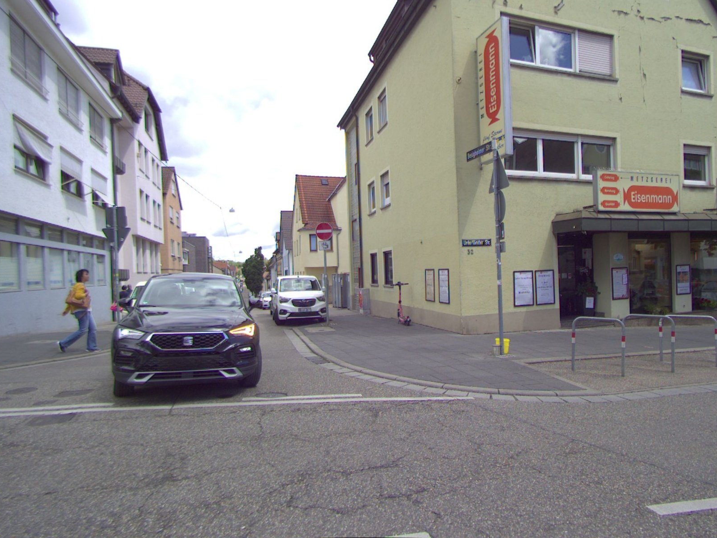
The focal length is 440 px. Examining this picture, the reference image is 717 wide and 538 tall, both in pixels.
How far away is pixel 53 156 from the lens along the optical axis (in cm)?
1526

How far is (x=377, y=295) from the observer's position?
56.8 feet

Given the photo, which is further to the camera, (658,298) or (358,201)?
(358,201)

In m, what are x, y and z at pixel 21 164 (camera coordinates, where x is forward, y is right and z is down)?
(13.00, -9.67, -2.89)

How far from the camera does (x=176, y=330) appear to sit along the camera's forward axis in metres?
5.39

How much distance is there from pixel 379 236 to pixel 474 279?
21.1ft

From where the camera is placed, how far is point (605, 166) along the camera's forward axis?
1118 centimetres

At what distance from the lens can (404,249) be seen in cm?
1424

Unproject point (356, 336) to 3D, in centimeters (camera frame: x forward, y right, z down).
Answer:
(1015, -3, 149)

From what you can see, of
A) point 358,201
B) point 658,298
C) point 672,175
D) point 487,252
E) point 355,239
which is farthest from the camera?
point 355,239

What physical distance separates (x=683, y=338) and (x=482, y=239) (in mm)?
5150

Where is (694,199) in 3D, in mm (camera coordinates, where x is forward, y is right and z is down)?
(13746, 10702, -2117)

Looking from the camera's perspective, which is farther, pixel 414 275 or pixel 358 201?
pixel 358 201

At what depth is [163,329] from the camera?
5346 mm

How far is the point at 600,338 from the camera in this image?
9798mm

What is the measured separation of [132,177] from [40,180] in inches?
496

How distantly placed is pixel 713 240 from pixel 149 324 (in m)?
17.3

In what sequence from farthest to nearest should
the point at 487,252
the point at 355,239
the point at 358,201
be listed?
the point at 355,239, the point at 358,201, the point at 487,252

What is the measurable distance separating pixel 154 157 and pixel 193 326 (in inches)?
1248

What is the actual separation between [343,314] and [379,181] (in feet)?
16.5

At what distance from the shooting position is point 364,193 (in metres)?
18.6

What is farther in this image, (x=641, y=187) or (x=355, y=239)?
(x=355, y=239)

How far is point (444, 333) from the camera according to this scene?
10.0 metres
